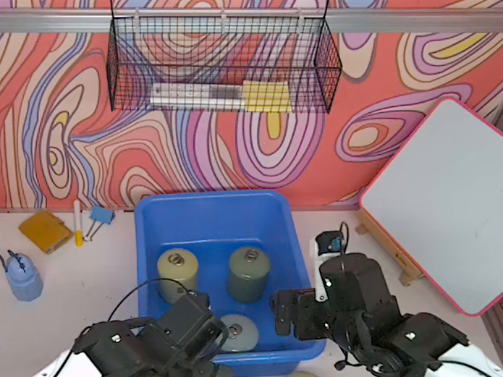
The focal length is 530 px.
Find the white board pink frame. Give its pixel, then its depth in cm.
(474, 213), 114.3 cm
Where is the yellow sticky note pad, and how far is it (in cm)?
(48, 233), 117.3 cm
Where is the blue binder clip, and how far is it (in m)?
(100, 215), 1.207 m
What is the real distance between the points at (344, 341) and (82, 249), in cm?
67.7
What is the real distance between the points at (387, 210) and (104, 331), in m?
0.829
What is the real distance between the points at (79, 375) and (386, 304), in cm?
35.0
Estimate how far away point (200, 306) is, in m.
0.573
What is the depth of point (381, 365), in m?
0.563
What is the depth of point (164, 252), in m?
1.029
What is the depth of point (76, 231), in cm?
118.0
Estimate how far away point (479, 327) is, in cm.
103.2
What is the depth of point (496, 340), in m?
1.029
